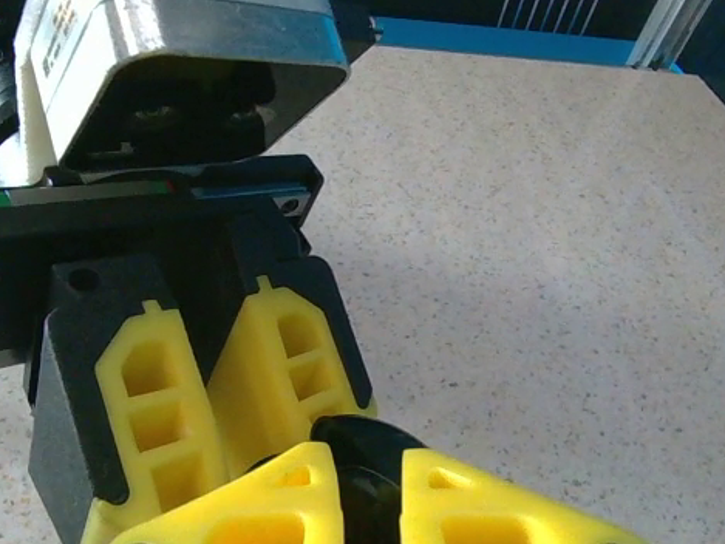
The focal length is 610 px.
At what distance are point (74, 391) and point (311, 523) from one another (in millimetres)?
62

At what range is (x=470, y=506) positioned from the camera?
2.84 inches

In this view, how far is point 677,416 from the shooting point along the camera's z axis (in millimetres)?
377

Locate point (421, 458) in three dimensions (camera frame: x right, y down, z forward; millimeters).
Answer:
(8, 26, 86)

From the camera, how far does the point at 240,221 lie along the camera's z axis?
14.6 cm

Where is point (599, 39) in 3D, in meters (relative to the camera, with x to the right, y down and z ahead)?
(0.298, -0.294, 0.751)

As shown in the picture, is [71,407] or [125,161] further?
[125,161]

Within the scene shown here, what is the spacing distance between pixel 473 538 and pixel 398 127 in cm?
48.3

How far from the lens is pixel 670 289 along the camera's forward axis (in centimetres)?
45.1

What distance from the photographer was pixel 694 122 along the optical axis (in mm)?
629

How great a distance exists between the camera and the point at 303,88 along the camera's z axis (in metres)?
0.106

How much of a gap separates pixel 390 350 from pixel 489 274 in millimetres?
103

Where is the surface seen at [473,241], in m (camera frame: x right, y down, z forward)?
(0.083, -0.023, 0.450)

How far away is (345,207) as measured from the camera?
0.450 meters

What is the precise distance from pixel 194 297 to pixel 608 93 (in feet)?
1.973

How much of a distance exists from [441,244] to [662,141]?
11.90 inches

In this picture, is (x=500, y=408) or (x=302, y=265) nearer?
(x=302, y=265)

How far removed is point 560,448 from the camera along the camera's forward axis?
348mm

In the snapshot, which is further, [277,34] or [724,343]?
[724,343]

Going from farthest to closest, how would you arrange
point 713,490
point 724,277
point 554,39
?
point 554,39 > point 724,277 > point 713,490

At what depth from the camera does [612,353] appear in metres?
0.401

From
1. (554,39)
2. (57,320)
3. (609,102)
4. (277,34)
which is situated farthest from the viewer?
(554,39)

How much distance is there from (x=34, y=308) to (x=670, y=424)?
36.3 centimetres
